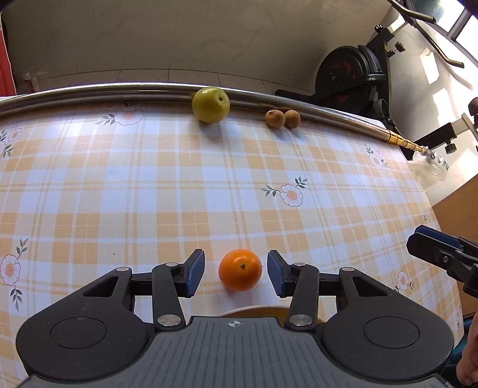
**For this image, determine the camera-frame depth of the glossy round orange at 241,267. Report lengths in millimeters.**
about 162 millimeters

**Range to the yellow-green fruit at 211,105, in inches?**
about 9.7 inches

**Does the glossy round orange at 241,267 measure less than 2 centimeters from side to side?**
no

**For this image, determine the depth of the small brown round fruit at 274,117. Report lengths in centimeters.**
about 29.2 centimeters

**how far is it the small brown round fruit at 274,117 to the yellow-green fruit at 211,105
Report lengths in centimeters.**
about 9.4 centimeters

